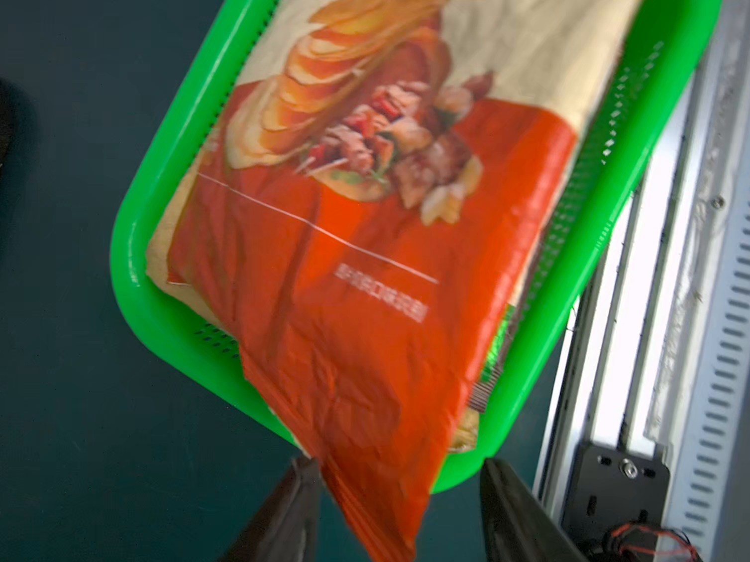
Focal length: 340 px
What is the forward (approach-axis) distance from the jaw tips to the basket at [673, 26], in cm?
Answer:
18.2 cm
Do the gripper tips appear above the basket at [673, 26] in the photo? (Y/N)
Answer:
N
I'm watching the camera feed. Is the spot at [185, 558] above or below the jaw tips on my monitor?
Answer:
below
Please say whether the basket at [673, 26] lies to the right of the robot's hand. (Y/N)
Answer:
Y
